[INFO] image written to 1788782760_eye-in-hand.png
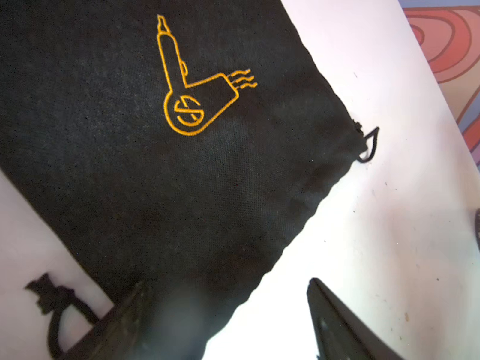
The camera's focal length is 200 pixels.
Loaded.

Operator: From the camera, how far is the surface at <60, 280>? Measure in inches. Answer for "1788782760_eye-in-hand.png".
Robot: 3.3
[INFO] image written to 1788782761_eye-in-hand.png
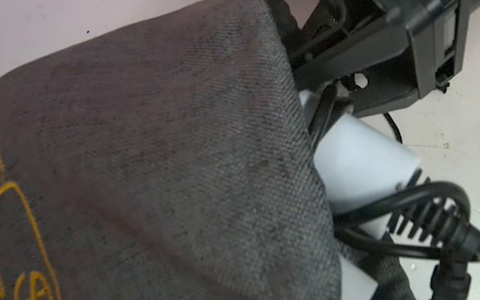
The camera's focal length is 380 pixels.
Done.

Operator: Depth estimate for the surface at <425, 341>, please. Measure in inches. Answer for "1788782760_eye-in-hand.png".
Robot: 8.1
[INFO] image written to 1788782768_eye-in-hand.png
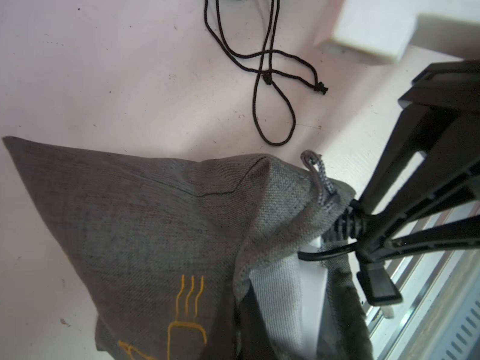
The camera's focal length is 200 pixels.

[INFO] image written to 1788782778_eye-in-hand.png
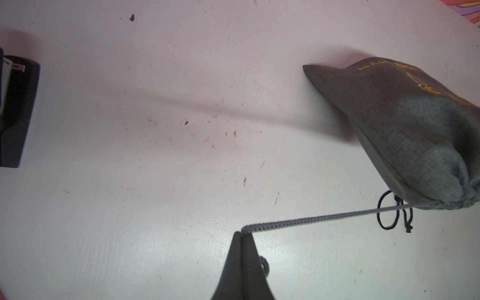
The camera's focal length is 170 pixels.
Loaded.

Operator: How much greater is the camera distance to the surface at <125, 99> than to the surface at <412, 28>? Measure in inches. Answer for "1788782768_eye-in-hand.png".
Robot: 5.3
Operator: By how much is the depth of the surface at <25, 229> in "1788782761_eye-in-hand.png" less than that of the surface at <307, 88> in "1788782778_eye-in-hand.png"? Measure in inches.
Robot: 4.4
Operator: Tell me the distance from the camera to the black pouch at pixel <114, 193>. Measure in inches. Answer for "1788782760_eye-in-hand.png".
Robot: 3.5
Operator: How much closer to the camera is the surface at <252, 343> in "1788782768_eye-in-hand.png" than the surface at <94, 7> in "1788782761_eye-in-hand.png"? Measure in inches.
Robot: 10.7
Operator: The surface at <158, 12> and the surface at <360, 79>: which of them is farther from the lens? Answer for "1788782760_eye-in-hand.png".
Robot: surface at <360, 79>
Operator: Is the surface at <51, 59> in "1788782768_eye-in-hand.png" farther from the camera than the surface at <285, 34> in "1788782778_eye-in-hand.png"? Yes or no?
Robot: no
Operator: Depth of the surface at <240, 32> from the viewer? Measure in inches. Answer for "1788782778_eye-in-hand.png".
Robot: 9.7
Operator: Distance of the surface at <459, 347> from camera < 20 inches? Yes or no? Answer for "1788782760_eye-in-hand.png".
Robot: yes
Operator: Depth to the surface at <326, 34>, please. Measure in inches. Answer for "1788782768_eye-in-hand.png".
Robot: 3.1
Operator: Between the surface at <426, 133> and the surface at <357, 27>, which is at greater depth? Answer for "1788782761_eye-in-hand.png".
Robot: surface at <426, 133>
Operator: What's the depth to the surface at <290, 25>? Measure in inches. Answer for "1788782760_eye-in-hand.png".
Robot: 6.7
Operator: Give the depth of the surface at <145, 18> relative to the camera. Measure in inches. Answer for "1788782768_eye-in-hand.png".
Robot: 8.4
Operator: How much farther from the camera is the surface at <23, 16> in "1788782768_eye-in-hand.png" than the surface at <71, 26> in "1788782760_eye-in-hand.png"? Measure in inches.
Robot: 4.3
